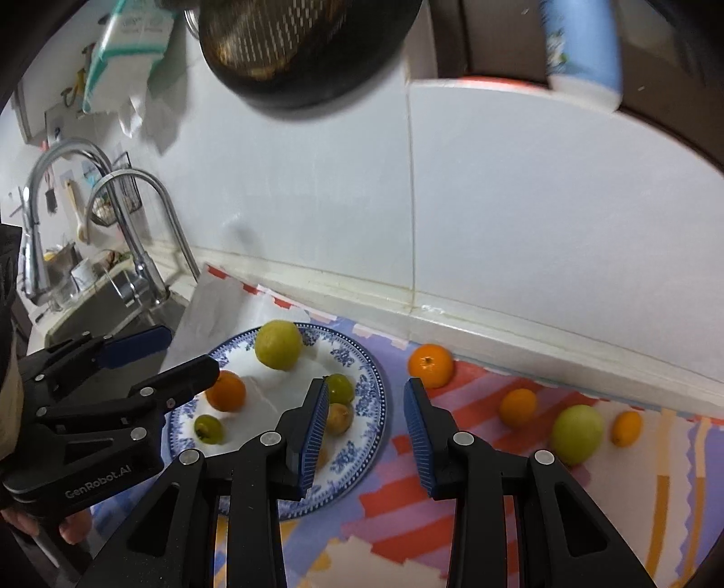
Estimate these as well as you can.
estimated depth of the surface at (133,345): 13.0cm
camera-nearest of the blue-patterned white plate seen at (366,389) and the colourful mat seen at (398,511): the colourful mat
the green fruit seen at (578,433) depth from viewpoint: 15.3cm
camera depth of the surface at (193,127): 26.0cm
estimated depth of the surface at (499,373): 24.0cm
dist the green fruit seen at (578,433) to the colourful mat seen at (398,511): 14.9cm
